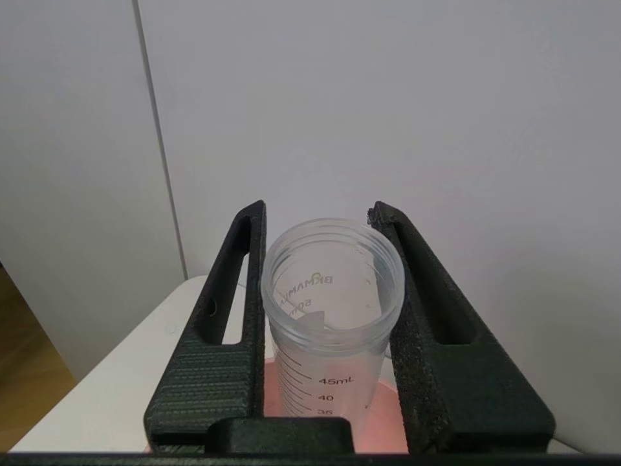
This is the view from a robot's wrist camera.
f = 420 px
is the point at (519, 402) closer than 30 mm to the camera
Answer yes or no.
No.
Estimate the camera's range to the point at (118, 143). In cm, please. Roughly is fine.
31
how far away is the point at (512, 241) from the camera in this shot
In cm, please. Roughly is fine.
21
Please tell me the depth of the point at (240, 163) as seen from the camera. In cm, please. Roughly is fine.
26
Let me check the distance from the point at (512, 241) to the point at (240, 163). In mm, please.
161
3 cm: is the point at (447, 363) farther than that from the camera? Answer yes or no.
Yes.
